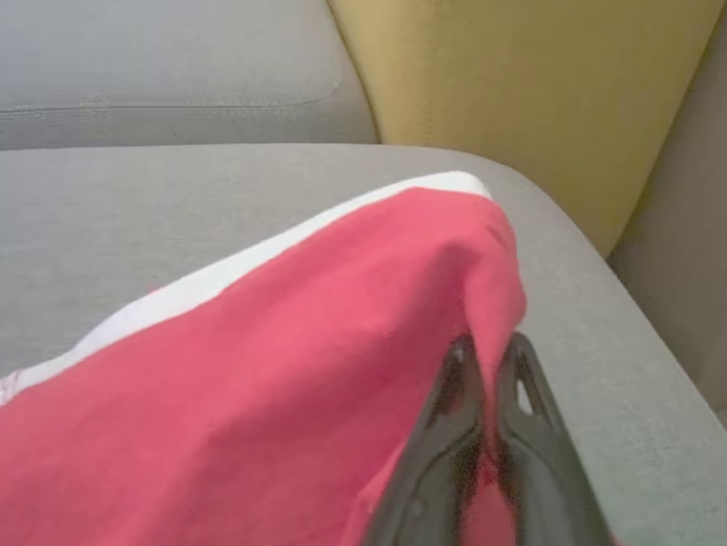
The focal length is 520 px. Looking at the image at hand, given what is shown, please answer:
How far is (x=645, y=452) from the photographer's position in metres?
0.196

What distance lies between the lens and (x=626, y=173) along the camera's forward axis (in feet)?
1.755

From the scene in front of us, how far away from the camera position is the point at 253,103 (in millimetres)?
523

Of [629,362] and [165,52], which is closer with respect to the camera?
[629,362]

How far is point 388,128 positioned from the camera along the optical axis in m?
0.563

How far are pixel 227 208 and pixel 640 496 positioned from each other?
26.4 cm

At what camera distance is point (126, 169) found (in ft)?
1.164

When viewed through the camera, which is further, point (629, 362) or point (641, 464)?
point (629, 362)

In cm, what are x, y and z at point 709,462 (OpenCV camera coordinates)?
(14.7, 8.1, 19.2)

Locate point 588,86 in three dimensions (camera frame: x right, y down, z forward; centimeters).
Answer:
(21.0, -17.8, 46.9)

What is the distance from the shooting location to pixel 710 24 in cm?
43.4

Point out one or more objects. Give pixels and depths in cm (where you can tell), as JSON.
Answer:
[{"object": "yellow cushion", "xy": [524, 26], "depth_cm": 43.2}, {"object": "garment", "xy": [231, 416]}]

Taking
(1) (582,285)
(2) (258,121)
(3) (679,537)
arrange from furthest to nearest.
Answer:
(2) (258,121)
(1) (582,285)
(3) (679,537)

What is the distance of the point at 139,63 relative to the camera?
53.5cm

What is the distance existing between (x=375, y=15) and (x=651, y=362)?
1.476 feet

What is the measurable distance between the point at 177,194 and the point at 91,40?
31.3 cm

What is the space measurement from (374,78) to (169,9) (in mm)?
233

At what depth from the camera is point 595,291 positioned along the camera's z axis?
284mm
